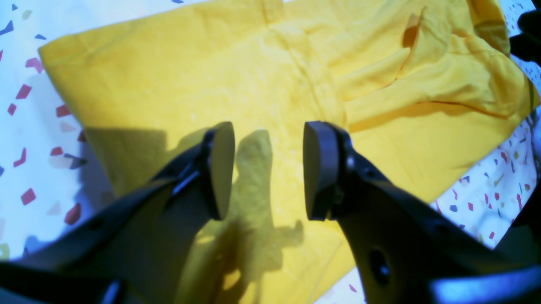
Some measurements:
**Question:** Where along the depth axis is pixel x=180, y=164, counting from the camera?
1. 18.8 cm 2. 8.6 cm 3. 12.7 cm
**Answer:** 2

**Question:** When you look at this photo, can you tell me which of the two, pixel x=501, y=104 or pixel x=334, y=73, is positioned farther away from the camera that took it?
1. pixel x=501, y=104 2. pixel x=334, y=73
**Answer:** 1

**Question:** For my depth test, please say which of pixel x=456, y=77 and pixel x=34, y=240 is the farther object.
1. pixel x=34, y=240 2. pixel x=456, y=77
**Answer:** 2

